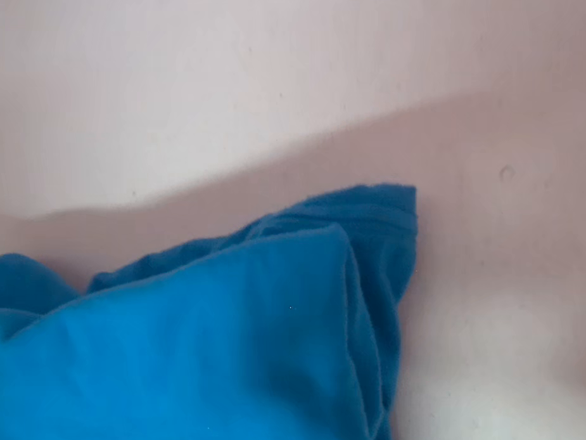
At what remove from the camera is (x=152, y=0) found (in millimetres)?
214

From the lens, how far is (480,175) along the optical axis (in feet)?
0.42

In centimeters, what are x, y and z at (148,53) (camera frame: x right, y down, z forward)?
(-6.5, -7.0, 21.2)

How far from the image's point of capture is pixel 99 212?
22.0 cm

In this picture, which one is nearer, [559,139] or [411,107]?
[559,139]

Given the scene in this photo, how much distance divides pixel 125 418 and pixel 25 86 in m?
0.20

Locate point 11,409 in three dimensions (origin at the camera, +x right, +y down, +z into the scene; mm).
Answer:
(-111, 71, 172)

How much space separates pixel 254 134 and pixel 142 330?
0.08m

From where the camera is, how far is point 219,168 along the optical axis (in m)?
0.18

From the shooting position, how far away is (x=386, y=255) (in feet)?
0.42

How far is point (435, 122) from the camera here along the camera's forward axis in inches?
5.43

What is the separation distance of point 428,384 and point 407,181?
0.06 metres

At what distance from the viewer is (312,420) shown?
113 millimetres

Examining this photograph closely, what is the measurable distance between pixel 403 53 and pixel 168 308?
10.8 centimetres

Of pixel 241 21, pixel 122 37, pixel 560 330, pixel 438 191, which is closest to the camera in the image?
pixel 560 330

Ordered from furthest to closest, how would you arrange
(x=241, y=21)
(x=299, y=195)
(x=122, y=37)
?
(x=122, y=37), (x=241, y=21), (x=299, y=195)

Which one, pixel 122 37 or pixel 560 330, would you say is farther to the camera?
pixel 122 37

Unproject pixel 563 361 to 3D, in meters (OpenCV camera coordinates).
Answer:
(0.077, 0.038, 0.111)

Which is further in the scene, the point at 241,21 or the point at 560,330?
the point at 241,21

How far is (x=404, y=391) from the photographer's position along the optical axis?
0.13m

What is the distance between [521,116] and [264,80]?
96 millimetres

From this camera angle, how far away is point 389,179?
0.471ft

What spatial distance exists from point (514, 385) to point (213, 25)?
0.567 ft
